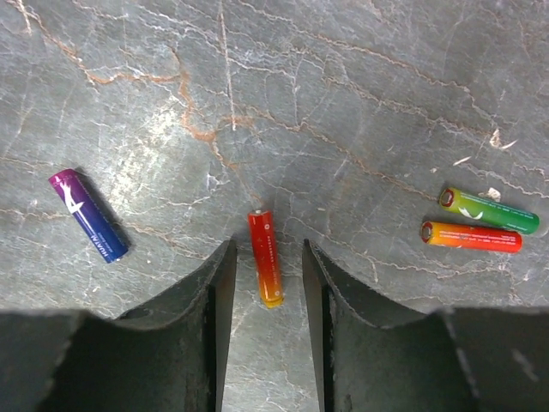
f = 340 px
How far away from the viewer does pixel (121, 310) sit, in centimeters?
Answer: approximately 15.7 cm
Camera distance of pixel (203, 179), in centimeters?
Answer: approximately 14.7 cm
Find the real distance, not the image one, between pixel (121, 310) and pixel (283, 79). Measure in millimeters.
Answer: approximately 128 mm
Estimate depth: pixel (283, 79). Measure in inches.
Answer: approximately 5.5 in
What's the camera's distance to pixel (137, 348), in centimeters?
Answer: approximately 4.6 cm
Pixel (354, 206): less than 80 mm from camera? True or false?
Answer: false
